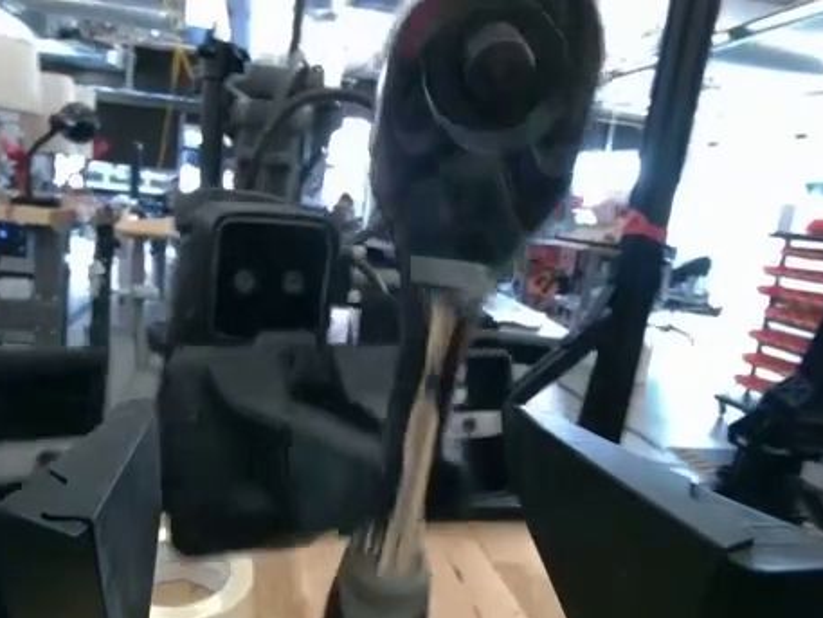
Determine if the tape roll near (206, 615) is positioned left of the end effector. Yep.
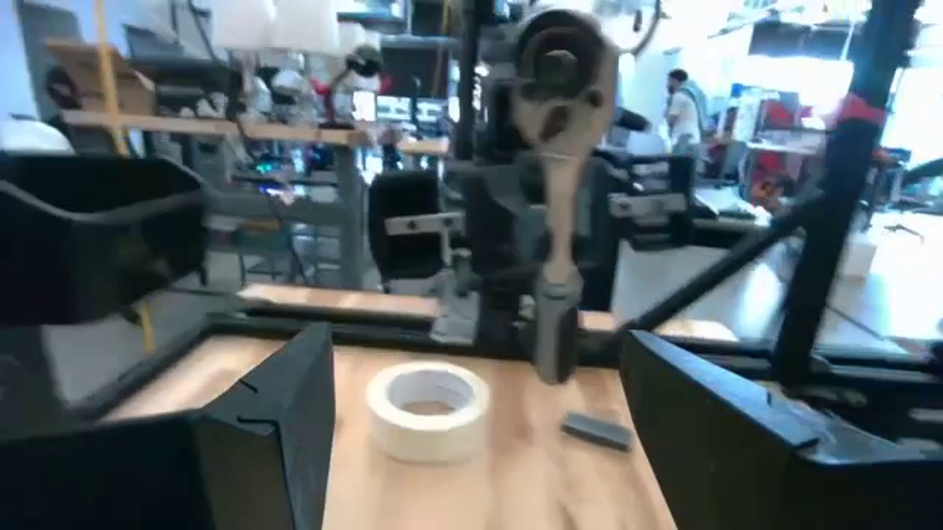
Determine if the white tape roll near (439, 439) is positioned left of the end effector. Yep.
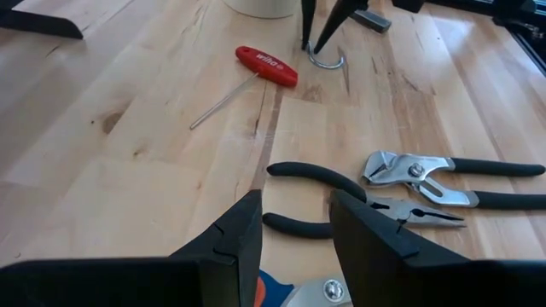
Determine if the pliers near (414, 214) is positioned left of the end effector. Nope.
